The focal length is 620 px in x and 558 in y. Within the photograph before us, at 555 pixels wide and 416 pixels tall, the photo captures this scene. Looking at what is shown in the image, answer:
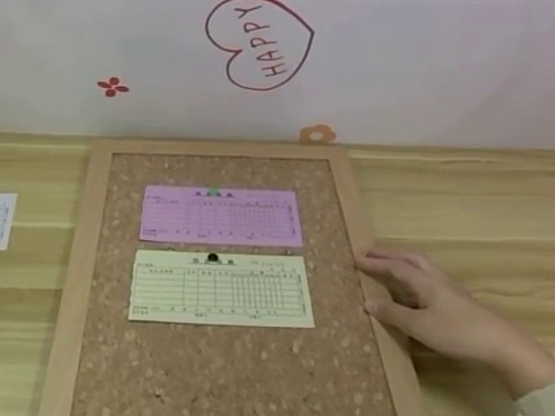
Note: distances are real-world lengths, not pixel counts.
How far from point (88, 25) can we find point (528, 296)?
0.52 meters

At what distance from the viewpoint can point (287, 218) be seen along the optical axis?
664 mm

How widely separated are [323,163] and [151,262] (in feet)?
0.82

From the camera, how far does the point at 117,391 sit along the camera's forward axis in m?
0.50

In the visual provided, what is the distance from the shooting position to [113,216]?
0.63 m

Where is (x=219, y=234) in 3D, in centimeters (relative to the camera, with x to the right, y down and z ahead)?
(-5.9, 3.0, 63.7)

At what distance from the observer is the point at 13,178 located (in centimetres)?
66.8

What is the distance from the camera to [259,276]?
607 millimetres

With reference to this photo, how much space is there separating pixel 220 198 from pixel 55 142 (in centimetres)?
22.1

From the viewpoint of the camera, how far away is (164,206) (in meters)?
0.65

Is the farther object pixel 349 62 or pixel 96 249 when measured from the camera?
pixel 349 62

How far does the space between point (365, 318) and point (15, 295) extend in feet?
1.04

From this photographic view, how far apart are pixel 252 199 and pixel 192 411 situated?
0.25 m

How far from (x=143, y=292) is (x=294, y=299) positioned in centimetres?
13.7

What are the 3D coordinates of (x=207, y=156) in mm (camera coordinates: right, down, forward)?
(-81, -65, 722)

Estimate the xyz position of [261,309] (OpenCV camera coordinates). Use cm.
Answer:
(-1.5, 10.0, 57.9)

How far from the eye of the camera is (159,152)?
0.72m

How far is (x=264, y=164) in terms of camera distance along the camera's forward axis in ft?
2.38

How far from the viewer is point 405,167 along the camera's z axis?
0.76 meters
